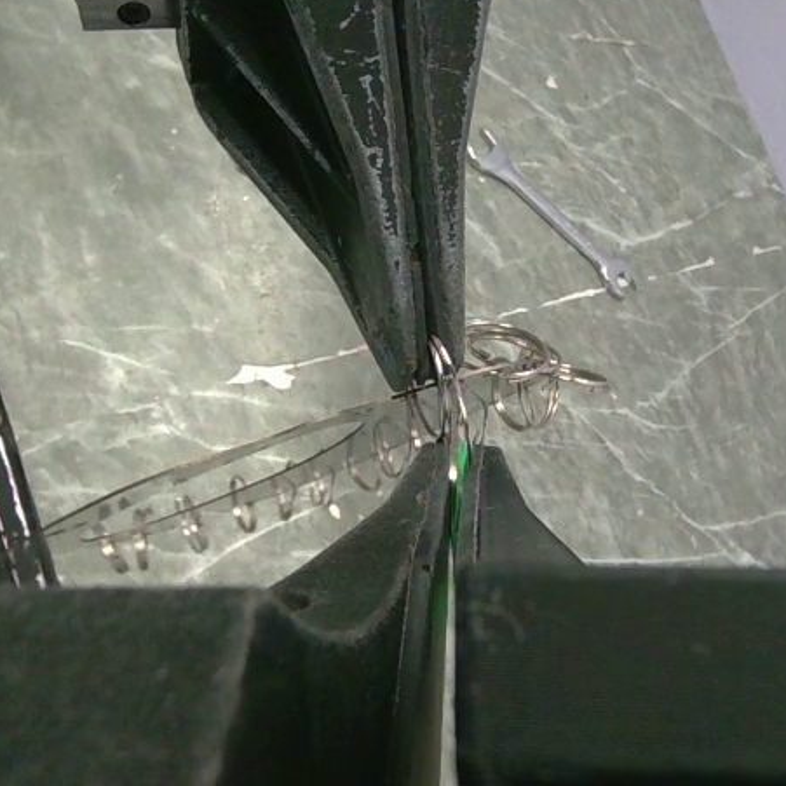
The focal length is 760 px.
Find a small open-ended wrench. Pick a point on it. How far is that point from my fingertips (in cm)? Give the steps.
Where the fingertips would meet: at (465, 459), depth ≈ 14.9 cm
Small open-ended wrench: at (494, 162), depth ≈ 55.8 cm
Ahead = object depth - fingertip depth = 55.8 - 14.9 = 40.9 cm
Right of the fingertips ≈ 0.5 cm
Down from the fingertips ≈ -16.7 cm
Total distance = √(ahead² + right² + down²) = √(40.9² + 0.5² + (-16.7)²) = 44.2 cm
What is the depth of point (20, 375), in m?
0.351
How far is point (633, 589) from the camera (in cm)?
3.3
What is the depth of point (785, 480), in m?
0.635
